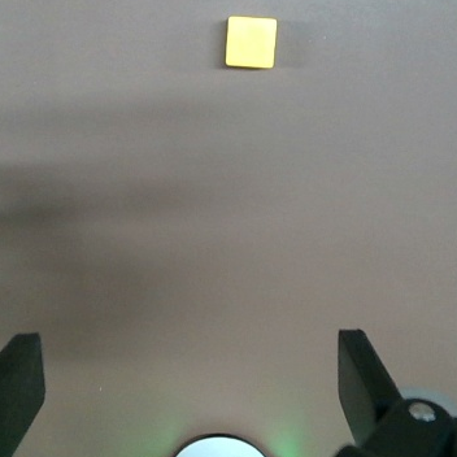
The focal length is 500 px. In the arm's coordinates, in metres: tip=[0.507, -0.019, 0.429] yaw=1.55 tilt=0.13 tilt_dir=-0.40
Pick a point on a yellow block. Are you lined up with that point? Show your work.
Yellow block: at (251, 37)
Spot straight below the gripper: (228, 120)
Error right in the image ≈ 0.027 m
Error up in the image ≈ 0.096 m
Image right, in the arm's axes = (cos(yaw), sin(yaw)) = (cos(1.55), sin(1.55)) = (0.021, 1.000)
Image up, in the arm's axes = (-sin(yaw), cos(yaw)) = (-1.000, 0.021)
Move = error right × image right + error up × image up = 0.027 × (0.021, 1.000) + 0.096 × (-1.000, 0.021) = (-0.095, 0.029) m
Goal = tip + move = (0.507, -0.019) + (-0.095, 0.029) = (0.412, 0.010) m
Length of the move = √((-0.095)² + 0.029²) = 0.099 m
Lined up (within 0.02 m)? 0.099 ≥ 0.02, so no
